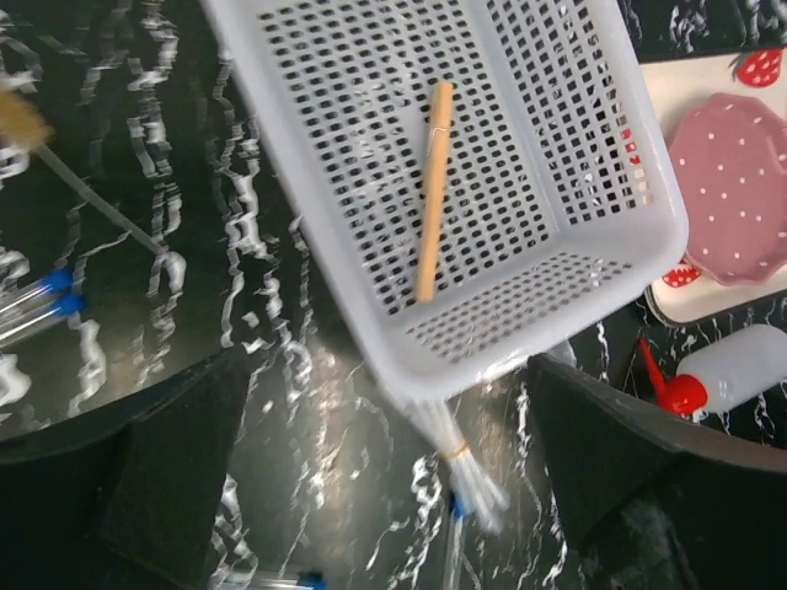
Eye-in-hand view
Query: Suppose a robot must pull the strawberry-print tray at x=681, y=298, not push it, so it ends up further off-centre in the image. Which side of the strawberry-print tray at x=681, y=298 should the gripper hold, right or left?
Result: right
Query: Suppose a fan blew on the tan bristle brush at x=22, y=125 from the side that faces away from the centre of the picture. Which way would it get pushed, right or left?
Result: right
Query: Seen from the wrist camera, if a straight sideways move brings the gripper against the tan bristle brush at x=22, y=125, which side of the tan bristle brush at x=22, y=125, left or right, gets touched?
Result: right
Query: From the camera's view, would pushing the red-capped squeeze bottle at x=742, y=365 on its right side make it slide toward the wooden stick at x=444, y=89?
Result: yes
